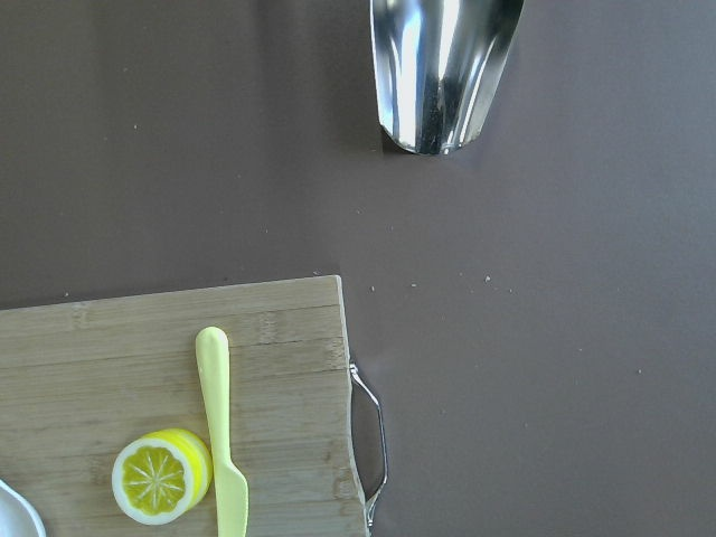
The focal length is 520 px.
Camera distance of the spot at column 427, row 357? ~14.5 inches
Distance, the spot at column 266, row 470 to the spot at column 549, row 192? ~10.9 inches
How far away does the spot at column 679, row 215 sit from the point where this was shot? ~14.0 inches
